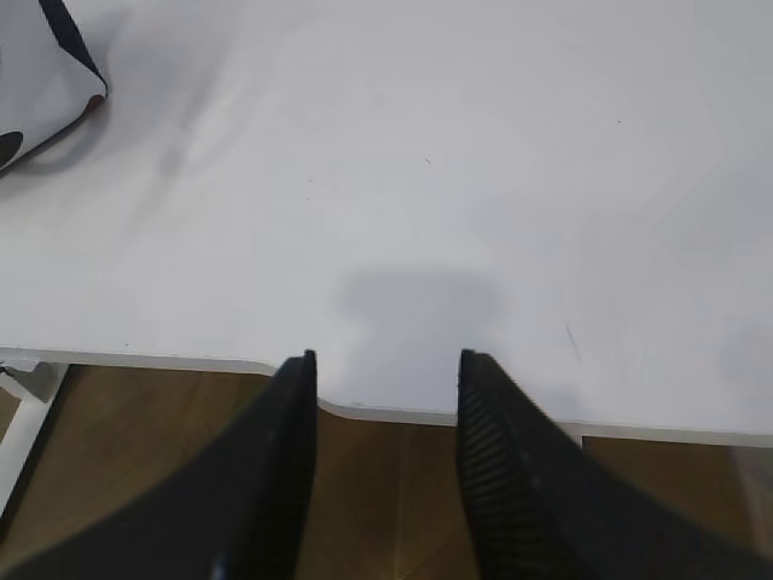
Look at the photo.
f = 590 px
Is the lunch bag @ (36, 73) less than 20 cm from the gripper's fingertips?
no

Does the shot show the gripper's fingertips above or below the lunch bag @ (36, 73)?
below

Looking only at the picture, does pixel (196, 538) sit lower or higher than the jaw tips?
lower

